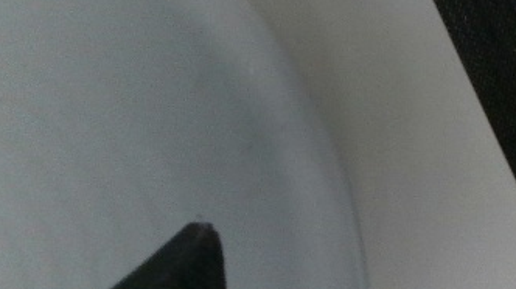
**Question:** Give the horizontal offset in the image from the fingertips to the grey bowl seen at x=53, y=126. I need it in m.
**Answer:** left by 0.078 m

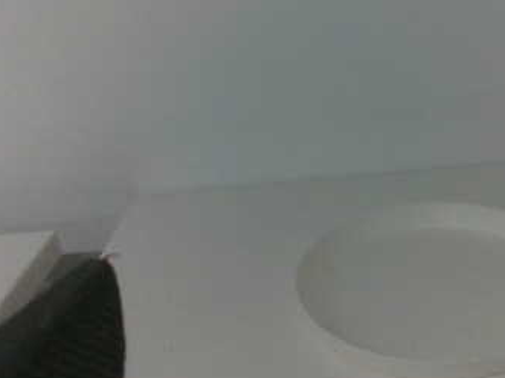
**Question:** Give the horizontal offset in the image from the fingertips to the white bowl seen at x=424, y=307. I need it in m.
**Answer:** right by 0.072 m

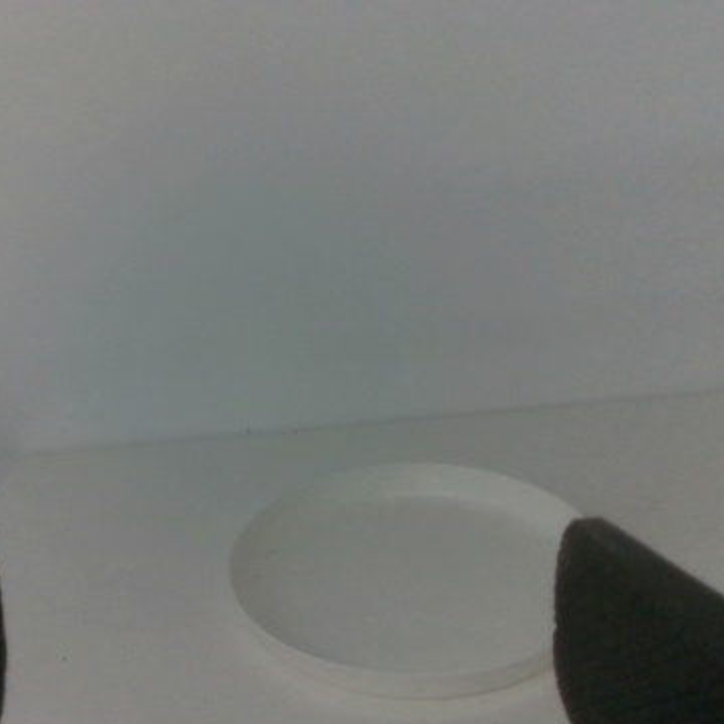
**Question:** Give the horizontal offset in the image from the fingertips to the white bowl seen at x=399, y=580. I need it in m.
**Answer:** right by 0.075 m

